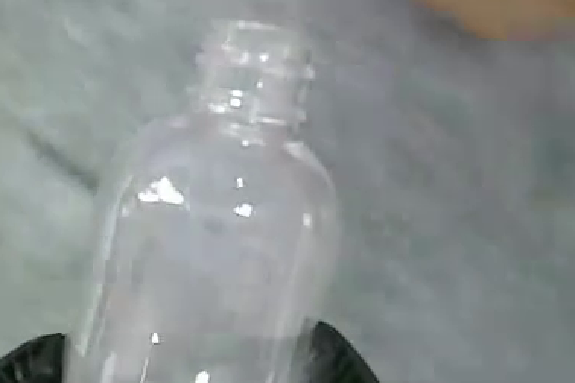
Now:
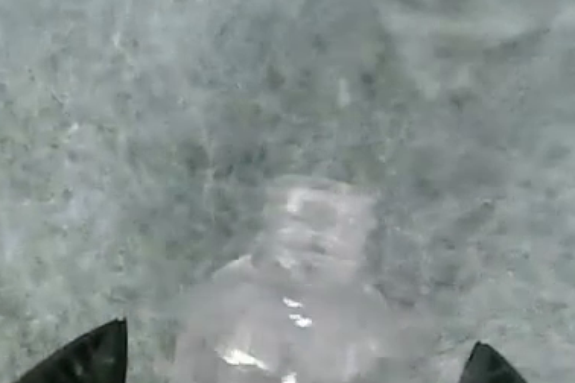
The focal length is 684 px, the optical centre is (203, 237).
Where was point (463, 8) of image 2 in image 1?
out of view
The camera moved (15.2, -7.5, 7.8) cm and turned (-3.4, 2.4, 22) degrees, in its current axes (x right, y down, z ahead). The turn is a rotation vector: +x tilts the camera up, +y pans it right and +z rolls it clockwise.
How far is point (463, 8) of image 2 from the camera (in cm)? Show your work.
Match in image 1: out of view, so can't triangulate
Estimated depth ≈ 14.5 cm
